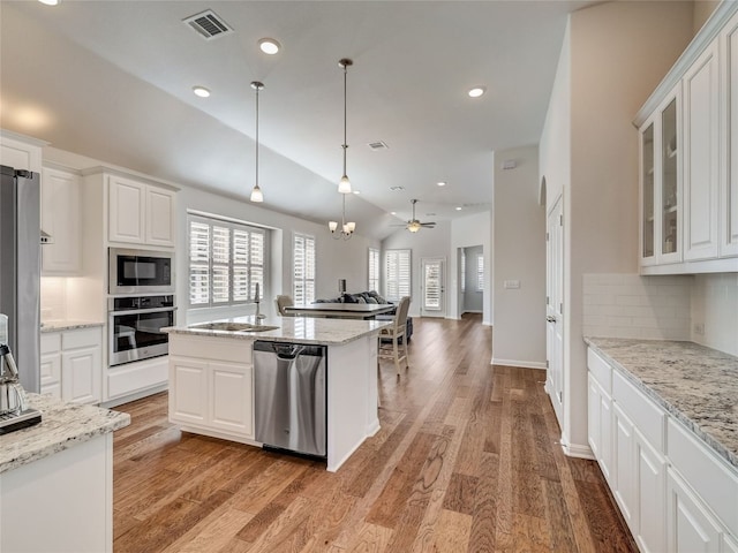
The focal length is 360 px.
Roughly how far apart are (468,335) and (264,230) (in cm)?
497

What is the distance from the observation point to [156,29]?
252 centimetres

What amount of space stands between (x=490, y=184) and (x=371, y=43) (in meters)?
4.86

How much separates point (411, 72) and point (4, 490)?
136 inches

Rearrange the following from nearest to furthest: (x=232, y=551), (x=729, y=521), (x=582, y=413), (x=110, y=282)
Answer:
(x=729, y=521) < (x=232, y=551) < (x=582, y=413) < (x=110, y=282)

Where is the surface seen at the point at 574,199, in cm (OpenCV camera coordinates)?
(148, -55, 258)

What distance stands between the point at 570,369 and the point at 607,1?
2.58m

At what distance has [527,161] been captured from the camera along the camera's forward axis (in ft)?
16.5

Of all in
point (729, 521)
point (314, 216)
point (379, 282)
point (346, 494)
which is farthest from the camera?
point (379, 282)

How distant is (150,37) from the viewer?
2607mm

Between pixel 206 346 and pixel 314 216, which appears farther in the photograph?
pixel 314 216

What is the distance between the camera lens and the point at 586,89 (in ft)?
8.36

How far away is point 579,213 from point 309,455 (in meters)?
2.65

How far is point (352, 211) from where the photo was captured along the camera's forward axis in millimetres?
8812

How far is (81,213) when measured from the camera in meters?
3.56

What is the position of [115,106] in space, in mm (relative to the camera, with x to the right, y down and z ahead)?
(-2341, -1573, 3324)

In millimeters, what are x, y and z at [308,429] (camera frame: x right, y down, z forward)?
(-426, 1075, 2529)

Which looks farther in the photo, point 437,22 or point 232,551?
point 437,22

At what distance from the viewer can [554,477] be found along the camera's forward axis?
2.35 m

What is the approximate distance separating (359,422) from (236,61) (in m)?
3.06

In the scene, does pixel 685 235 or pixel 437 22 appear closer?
pixel 685 235

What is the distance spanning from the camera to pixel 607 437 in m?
2.08

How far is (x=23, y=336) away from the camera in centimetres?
201
